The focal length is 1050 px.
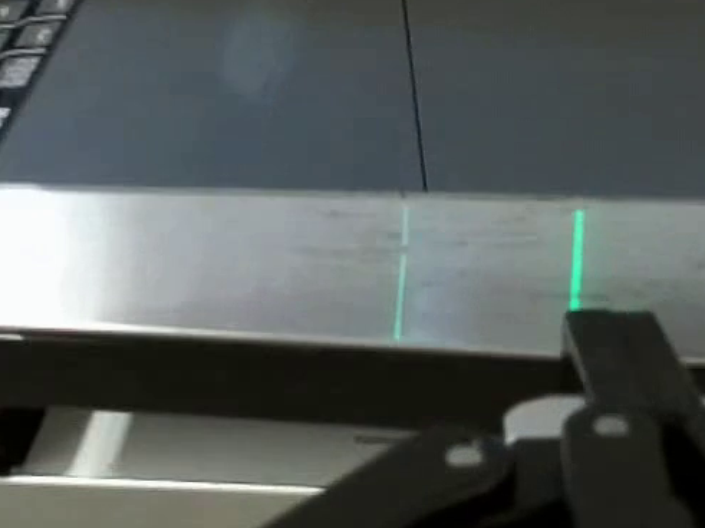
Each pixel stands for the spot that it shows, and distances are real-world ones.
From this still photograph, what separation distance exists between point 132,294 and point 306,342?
0.134 ft

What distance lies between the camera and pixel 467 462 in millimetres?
117

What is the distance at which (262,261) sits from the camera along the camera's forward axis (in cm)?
21.6

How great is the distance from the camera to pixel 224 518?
26.7 cm

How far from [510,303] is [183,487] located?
105 millimetres

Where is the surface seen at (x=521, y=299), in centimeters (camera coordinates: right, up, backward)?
(3.2, -0.7, -19.6)

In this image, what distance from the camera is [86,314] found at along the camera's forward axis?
214mm

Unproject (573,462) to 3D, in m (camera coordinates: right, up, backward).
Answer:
(0.025, -0.022, -0.117)

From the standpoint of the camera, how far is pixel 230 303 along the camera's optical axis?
209mm

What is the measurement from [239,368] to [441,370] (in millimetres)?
41

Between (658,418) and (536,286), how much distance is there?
0.070 m

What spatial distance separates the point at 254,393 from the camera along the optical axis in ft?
0.695

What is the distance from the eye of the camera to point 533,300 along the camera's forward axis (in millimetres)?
196

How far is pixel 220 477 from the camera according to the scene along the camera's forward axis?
258 mm

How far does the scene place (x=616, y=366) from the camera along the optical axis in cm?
14.5

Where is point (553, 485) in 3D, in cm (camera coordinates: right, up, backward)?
(2.4, -2.6, -12.3)
